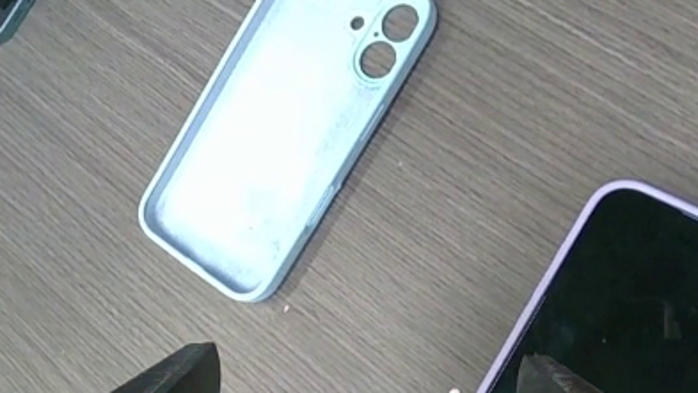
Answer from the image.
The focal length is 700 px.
Prompt: Side offset from my fingertips to the light blue case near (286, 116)? Tell me briefly.
Response: 3.7 cm to the left, more or less.

Prompt: Before grasping the phone near (661, 303), does the gripper need to go left?
Response: No.

Prompt: Robot self-check: advance 8 cm in gripper direction; still short of the light blue case?
Response: Yes.

